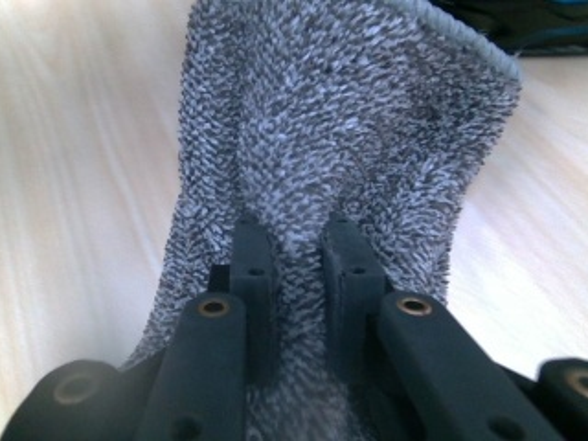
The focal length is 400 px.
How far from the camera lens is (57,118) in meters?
0.174

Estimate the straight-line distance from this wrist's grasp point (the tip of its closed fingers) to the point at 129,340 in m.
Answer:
0.070

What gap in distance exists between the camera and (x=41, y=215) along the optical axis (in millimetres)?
157

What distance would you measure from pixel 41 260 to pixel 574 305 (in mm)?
183

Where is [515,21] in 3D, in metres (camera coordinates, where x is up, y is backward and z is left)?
(0.065, -0.137, -0.072)

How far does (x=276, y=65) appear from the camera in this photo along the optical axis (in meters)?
0.086

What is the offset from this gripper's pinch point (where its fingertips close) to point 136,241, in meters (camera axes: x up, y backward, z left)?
(-0.002, -0.035, 0.058)

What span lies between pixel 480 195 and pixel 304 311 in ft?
0.269

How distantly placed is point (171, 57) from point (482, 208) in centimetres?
14.1

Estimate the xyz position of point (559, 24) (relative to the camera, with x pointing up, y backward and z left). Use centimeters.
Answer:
(6.3, -13.6, -8.5)

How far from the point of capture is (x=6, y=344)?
141 millimetres

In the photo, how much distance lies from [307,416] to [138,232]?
3.90 inches

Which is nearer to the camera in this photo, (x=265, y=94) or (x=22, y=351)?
(x=265, y=94)

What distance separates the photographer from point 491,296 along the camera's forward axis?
125mm

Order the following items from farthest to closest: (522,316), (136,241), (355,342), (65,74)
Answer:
(65,74), (136,241), (522,316), (355,342)

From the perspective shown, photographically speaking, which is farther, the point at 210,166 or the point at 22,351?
the point at 22,351

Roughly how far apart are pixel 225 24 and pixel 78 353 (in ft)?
0.394

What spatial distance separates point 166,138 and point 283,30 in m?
0.091

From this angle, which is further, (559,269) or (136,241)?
(136,241)

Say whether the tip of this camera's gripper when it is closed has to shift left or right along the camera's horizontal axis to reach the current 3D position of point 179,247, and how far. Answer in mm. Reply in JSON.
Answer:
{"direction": "left", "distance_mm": 27}

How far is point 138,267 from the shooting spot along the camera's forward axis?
144 mm

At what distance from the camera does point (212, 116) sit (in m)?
0.095

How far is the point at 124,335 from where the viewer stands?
13.6cm

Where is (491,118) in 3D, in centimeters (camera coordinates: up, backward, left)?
(2.1, -8.7, -4.1)

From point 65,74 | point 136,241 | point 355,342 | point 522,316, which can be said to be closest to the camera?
point 355,342

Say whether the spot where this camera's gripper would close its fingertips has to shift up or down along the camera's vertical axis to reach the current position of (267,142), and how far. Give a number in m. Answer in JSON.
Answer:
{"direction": "up", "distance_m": 0.023}

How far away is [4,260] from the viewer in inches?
6.03
